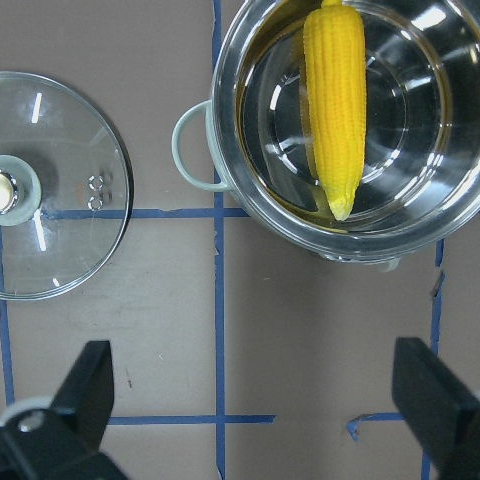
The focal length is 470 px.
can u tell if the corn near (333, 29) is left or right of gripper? Right.
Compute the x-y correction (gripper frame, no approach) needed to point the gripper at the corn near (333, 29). Right: 3.1 in, up: 6.3 in.
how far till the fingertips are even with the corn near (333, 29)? 10.5 in.
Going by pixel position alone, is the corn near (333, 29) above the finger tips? Yes.
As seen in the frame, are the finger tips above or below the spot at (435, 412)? Above.
